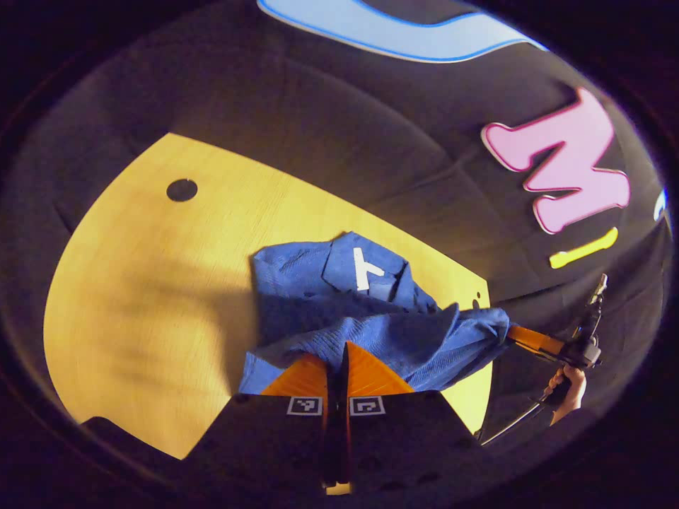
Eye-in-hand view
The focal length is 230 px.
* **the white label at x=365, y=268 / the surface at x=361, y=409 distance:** 37.1 centimeters
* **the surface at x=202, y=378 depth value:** 23.3 centimeters
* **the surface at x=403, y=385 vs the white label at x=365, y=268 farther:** the white label at x=365, y=268
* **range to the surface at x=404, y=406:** 6.5 centimeters
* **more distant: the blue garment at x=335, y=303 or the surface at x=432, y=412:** the blue garment at x=335, y=303
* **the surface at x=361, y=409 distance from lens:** 6.5 centimeters
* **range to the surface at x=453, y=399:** 42.8 centimeters
